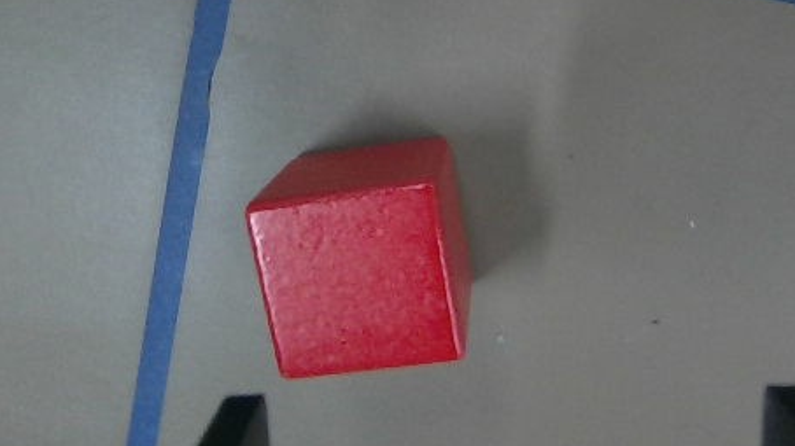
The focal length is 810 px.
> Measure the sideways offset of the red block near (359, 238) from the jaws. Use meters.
Should be 0.035 meters left.
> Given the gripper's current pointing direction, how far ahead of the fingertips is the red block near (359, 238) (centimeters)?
I'd say 4.3 centimeters.
